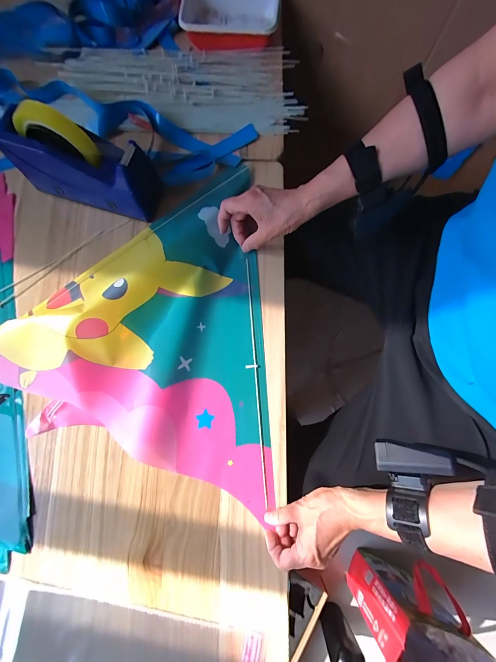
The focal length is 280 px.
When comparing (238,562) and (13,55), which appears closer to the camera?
(238,562)

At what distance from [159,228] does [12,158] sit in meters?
0.229

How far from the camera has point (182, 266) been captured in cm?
43.0

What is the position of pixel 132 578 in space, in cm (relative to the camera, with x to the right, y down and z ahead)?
(-15.0, 32.0, 34.6)

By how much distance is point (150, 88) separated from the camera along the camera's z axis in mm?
542

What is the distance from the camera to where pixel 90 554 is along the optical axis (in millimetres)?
353

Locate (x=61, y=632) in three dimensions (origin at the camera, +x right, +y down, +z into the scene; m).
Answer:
(-0.235, 0.381, 0.334)

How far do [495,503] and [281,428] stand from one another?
235 millimetres

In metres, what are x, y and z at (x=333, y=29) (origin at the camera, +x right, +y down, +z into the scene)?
(0.156, -0.544, 0.550)

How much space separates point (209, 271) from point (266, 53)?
451 millimetres

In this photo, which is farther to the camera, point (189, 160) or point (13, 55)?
point (13, 55)

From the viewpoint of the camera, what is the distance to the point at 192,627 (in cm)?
33.0

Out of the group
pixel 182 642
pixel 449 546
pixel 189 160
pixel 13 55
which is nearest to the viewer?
pixel 449 546

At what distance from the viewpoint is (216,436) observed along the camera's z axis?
1.273 feet

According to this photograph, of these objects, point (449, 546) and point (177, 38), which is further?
point (177, 38)

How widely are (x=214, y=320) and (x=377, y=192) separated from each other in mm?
266

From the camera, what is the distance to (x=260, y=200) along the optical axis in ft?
1.262

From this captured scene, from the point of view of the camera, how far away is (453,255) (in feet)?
1.084

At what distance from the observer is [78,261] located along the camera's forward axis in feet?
1.501

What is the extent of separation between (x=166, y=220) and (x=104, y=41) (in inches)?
16.39

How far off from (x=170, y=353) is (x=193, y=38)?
58.9cm

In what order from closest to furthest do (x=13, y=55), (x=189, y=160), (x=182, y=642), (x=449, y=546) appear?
(x=449, y=546) → (x=182, y=642) → (x=189, y=160) → (x=13, y=55)

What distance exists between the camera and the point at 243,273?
0.448 m
